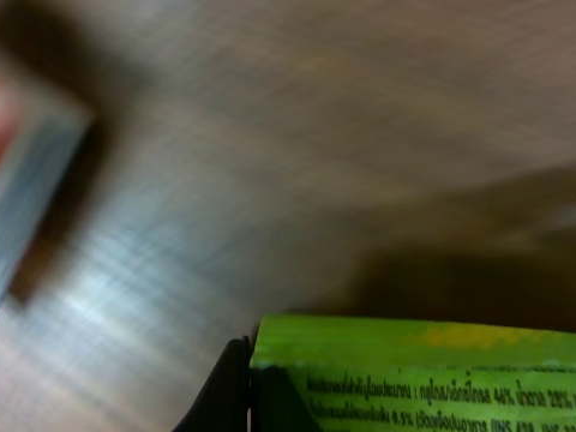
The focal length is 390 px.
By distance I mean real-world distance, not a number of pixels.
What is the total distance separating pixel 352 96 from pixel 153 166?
0.053 metres

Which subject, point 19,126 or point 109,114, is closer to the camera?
point 19,126

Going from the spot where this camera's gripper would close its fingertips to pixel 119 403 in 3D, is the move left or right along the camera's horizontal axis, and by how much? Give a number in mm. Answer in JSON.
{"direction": "left", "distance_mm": 40}

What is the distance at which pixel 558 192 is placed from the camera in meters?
0.082

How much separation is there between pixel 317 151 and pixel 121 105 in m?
0.054

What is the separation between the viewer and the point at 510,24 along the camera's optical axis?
0.080 metres

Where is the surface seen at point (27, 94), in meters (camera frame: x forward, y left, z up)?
(0.087, 0.063, 0.029)

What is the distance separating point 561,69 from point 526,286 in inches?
1.70

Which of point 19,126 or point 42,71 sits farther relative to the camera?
point 42,71

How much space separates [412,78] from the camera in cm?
8.5

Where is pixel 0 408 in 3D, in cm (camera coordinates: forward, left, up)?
(12.1, 9.6, -6.5)

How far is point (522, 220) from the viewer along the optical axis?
0.083 meters

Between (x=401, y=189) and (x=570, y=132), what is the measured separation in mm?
32

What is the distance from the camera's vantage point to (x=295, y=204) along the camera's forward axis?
0.304ft

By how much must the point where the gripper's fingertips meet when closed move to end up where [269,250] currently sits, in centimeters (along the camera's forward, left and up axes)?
(0.1, -0.5, 2.6)

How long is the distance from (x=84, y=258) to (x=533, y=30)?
120 mm

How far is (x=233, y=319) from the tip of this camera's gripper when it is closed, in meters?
0.010

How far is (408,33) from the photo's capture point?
0.275 ft

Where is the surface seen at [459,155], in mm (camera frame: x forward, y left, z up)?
(85, -35, 13)

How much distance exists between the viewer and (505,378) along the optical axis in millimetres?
71

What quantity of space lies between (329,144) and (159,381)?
79 millimetres

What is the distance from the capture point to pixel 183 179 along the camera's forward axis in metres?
0.098

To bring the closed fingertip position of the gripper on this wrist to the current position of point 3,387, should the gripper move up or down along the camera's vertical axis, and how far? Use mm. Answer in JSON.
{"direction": "down", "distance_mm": 22}

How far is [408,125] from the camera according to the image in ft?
0.282
